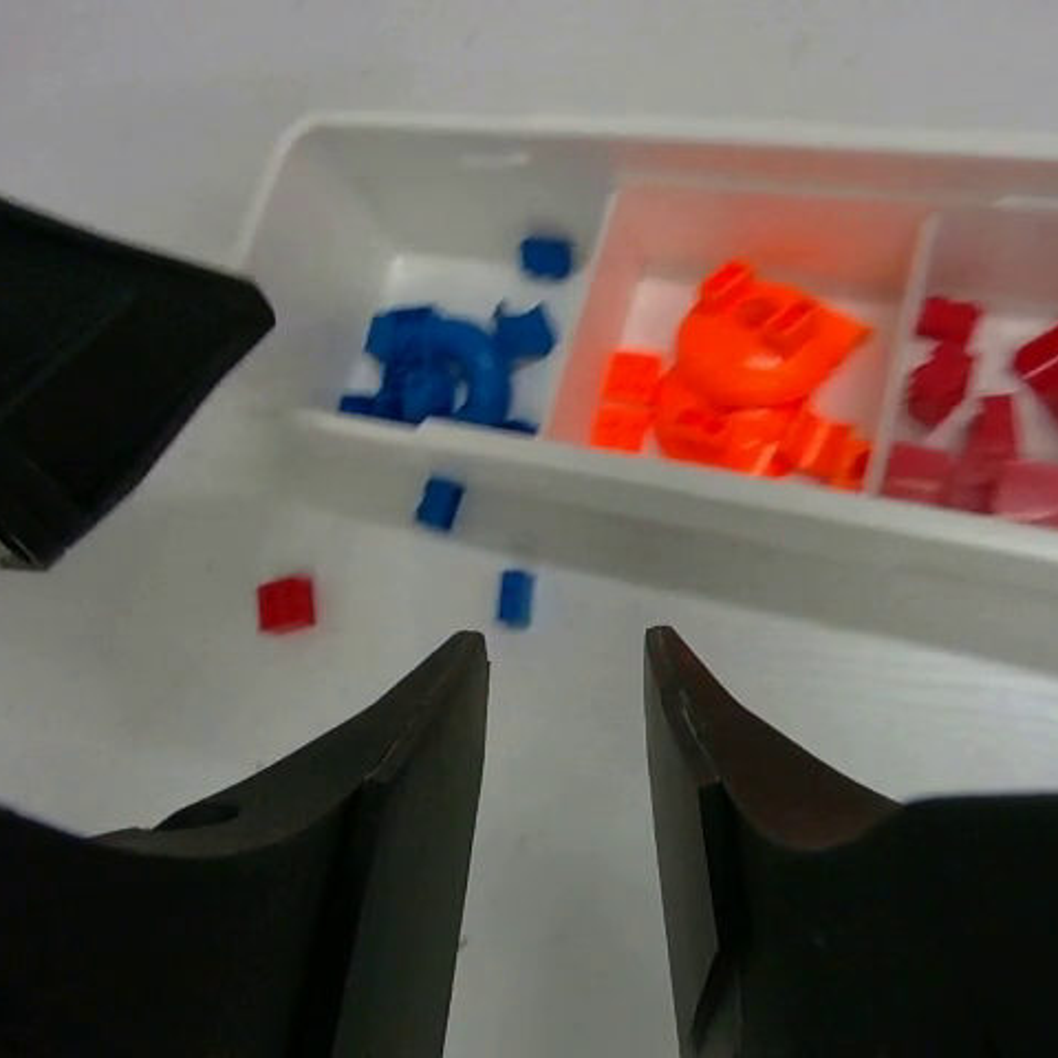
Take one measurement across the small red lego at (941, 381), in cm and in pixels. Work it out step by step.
True size ≈ 2.1 cm
Edges: (910, 413), (968, 356)
Size in pixels = √((968 − 910)² + (413 − 356)²) = 81 px
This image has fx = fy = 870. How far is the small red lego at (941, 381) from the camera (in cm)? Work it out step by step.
Depth = focal length × true size ÷ size in pixels = 870 × 2.1 ÷ 81 = 22.6 cm
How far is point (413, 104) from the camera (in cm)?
33.1
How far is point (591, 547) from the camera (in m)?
0.264
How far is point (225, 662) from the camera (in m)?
0.290
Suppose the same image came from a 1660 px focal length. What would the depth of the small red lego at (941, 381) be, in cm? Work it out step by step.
Depth = focal length × true size ÷ size in pixels = 1660 × 2.1 ÷ 81 = 43.0 cm
